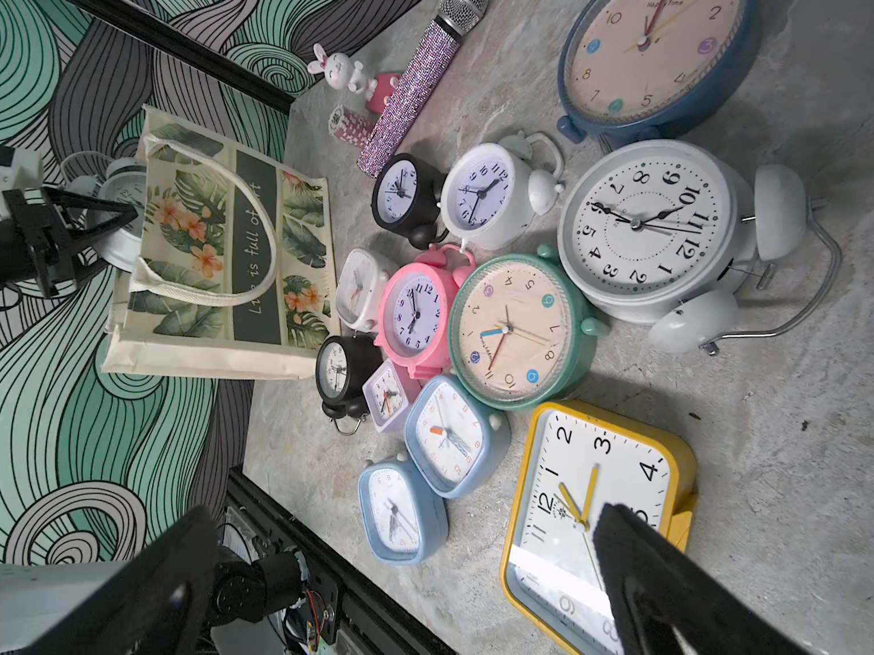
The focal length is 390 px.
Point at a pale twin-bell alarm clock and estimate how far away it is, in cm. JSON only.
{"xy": [493, 193], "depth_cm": 36.0}
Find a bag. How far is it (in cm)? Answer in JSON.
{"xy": [219, 307], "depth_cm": 46.3}
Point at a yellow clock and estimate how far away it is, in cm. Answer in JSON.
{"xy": [597, 458], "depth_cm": 27.4}
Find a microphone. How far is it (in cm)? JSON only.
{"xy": [463, 4], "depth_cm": 42.5}
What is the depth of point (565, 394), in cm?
31.2
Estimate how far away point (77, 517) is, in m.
0.632
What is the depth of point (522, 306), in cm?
33.1
